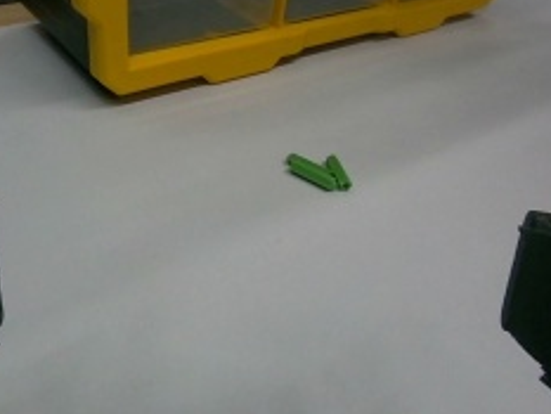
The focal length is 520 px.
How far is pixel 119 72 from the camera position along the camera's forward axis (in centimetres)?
28.3

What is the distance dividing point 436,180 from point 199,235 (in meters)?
0.138

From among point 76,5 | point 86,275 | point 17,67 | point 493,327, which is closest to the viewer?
point 86,275

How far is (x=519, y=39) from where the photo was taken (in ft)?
1.590

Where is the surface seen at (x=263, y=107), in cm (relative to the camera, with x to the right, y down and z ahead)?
(-0.8, -6.2, 32.4)

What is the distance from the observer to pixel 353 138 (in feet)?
1.027

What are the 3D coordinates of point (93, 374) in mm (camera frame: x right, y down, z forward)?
(-62, 58, 169)

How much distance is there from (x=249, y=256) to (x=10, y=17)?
1.002 ft

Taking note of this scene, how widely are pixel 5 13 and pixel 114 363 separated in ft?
1.119

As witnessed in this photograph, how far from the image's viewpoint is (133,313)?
0.625 feet

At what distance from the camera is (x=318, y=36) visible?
0.380 meters

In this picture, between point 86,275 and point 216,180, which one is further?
point 216,180

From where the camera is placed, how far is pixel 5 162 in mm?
242

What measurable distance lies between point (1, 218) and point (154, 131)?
100mm

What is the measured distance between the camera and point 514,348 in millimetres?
214

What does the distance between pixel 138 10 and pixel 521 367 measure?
254 mm

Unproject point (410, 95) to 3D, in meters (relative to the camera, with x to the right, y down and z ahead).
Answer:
(0.090, -0.076, 0.366)

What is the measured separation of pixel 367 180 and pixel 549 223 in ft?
0.645

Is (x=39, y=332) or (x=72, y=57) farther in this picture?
(x=72, y=57)

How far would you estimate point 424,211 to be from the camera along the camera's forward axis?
270 mm

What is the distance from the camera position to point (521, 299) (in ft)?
0.297

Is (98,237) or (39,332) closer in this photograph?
(39,332)

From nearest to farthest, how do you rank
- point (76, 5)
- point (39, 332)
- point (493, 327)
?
point (39, 332) → point (493, 327) → point (76, 5)
